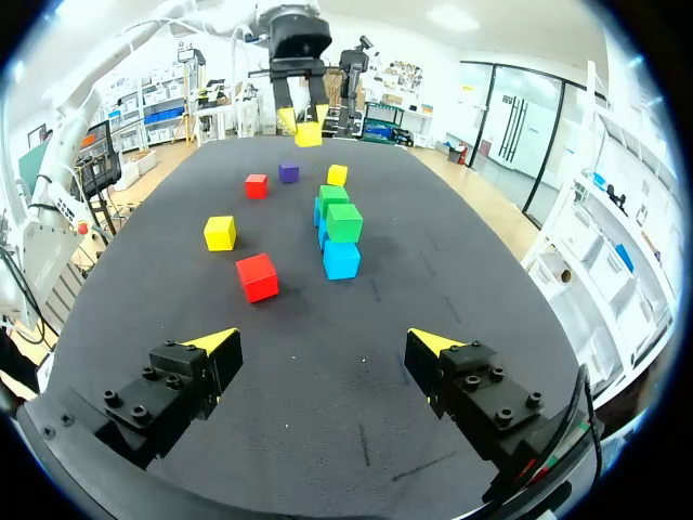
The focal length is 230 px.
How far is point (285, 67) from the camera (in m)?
0.231
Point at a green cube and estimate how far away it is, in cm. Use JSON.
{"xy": [344, 221], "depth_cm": 21.9}
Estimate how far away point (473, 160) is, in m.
3.632
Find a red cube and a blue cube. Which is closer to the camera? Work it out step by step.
Red cube: pixel (256, 270), depth ≈ 19.7 cm
Blue cube: pixel (340, 259), depth ≈ 22.3 cm
Comparison: 19.7 < 22.3
Answer: red cube
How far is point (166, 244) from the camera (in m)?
0.246
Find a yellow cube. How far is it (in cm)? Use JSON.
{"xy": [220, 230], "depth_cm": 23.3}
